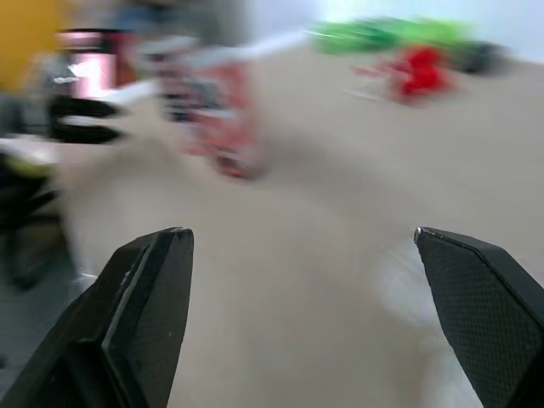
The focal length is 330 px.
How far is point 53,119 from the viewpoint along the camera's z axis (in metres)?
0.47

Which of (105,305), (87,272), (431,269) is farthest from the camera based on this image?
(87,272)

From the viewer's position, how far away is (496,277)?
0.07m

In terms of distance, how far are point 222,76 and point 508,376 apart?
1.179 ft

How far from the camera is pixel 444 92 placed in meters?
0.51

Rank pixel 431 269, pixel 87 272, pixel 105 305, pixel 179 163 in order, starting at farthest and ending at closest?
pixel 179 163
pixel 87 272
pixel 431 269
pixel 105 305

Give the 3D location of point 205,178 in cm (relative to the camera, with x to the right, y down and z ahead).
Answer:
(-8.8, -3.6, 42.9)

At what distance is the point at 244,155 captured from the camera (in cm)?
43.4

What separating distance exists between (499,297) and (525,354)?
0.034ft

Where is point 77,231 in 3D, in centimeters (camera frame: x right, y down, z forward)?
(-24.0, 3.0, 40.3)

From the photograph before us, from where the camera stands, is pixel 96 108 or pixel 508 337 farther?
pixel 96 108

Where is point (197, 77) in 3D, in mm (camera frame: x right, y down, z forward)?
(-80, -136, 348)

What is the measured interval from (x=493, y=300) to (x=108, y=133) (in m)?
0.54

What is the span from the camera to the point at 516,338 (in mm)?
61

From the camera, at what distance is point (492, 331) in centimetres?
6.7

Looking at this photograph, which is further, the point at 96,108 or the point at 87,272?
the point at 96,108

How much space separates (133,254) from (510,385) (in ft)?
0.26

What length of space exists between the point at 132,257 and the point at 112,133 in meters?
0.51

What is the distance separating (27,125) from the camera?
0.47m

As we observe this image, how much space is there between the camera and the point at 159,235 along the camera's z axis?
0.260 feet

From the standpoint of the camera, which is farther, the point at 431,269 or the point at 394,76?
the point at 394,76

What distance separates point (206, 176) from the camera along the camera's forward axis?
1.414 feet

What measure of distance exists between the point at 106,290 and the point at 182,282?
26 mm
